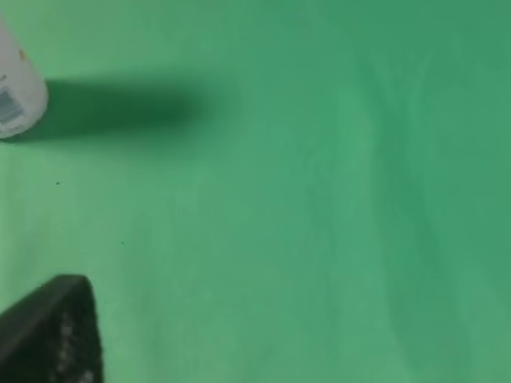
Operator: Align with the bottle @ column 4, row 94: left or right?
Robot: left
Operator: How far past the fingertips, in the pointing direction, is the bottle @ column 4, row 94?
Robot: approx. 11.3 inches
